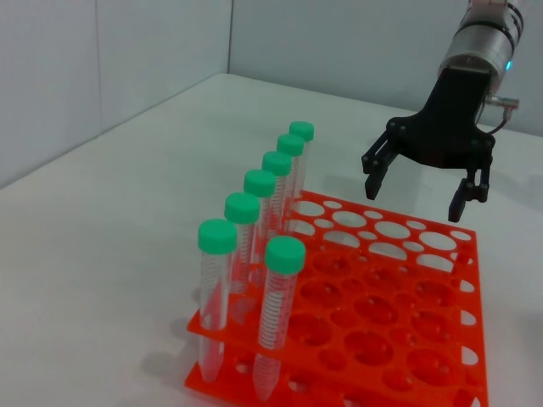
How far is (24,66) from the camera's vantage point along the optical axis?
502 mm

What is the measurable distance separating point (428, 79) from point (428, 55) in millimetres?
39

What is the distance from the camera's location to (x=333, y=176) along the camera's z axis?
0.628 meters

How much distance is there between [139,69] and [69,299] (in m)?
0.393

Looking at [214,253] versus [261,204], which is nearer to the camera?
[214,253]

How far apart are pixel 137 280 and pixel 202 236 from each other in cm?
16.7

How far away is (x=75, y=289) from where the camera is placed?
400mm

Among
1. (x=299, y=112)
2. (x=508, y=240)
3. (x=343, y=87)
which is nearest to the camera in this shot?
(x=508, y=240)

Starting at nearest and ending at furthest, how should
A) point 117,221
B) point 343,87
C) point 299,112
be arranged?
point 117,221
point 299,112
point 343,87

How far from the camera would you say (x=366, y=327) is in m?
0.316

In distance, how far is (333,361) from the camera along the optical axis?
0.968ft

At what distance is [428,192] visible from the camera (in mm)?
624

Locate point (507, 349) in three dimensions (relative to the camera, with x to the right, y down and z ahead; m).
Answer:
(0.185, 0.110, 0.400)

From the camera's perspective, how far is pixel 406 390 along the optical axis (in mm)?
278

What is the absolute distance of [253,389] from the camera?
0.322 metres

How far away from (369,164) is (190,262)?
0.190 m

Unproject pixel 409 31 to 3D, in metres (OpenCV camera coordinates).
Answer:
(0.234, -0.285, 0.850)

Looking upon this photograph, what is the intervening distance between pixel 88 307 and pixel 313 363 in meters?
0.186

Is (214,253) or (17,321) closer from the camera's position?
(214,253)

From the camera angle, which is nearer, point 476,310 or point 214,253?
point 214,253

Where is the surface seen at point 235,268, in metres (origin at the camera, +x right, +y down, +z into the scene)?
(-0.019, 0.040, 0.327)

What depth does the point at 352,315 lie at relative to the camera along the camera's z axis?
1.067ft

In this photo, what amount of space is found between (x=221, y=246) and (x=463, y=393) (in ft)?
0.510
